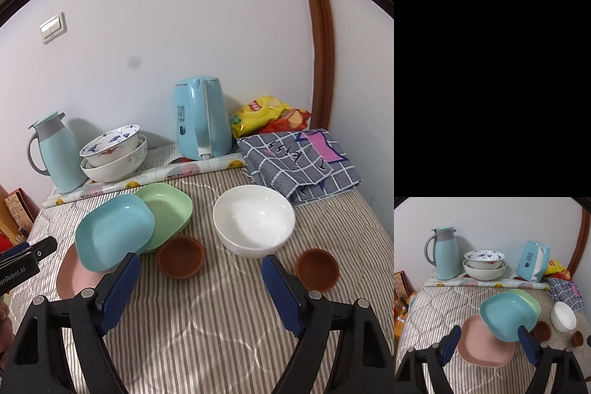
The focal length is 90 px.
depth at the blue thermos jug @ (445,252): 12.5 in
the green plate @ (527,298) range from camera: 13.4 in
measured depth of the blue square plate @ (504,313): 10.4 in
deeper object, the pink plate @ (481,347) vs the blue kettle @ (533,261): the blue kettle
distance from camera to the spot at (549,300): 15.0 in
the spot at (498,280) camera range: 16.1 in
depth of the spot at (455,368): 6.5 in
